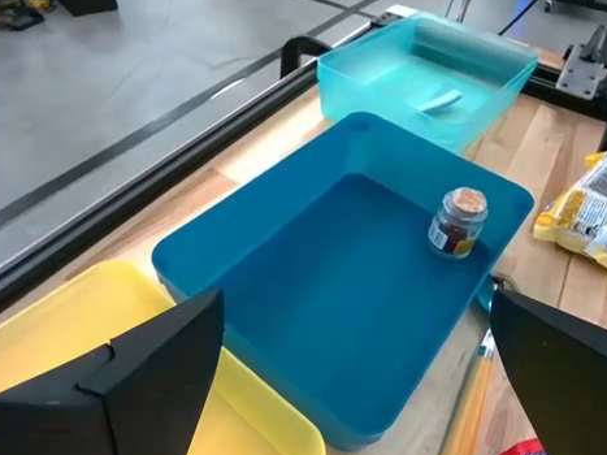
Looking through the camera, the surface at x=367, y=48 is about 56.3 cm away.
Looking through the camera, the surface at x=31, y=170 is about 180.2 cm away.
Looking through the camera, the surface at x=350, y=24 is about 303.3 cm away.
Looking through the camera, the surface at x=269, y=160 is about 46.2 cm away.
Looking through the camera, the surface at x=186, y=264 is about 31.8 cm away.
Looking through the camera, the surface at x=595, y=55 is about 63.8 cm away.
